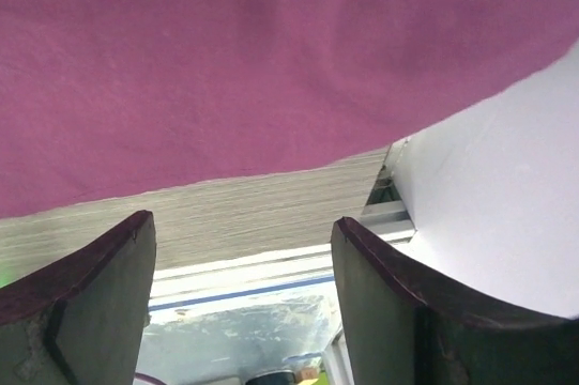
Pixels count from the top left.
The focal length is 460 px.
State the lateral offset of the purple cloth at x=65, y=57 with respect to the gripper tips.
Left 67 mm.

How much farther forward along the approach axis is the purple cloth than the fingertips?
63 mm.

